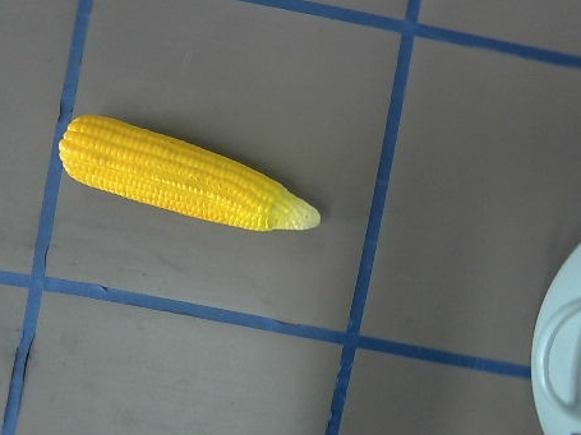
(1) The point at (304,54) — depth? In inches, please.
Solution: 17.4 inches
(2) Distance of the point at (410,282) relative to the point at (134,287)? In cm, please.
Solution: 21.0 centimeters
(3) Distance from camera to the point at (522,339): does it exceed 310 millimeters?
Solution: yes
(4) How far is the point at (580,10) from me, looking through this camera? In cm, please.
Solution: 42.8 centimeters
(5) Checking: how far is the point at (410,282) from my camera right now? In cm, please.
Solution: 44.5 centimeters
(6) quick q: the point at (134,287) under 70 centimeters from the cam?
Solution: yes
